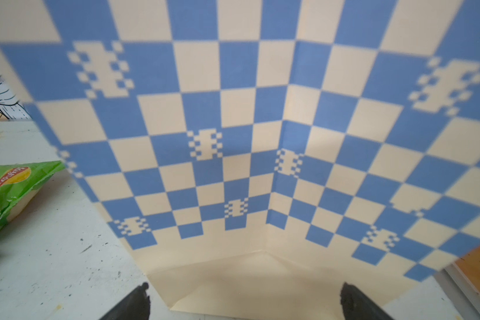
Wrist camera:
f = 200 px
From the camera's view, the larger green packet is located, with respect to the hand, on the left.
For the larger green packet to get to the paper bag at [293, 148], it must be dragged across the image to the right.
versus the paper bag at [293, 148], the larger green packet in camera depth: farther
